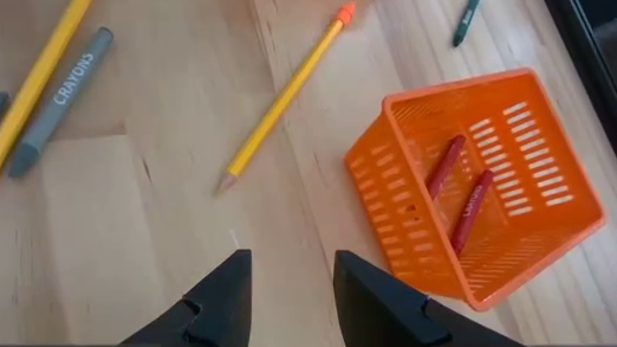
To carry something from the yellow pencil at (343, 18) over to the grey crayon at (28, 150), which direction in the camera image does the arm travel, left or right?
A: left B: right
A
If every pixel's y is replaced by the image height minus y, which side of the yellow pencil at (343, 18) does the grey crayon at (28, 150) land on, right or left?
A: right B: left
B
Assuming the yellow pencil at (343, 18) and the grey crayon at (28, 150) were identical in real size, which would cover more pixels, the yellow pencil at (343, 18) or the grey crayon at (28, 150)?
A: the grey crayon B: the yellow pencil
A
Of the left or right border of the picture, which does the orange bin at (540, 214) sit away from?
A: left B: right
A
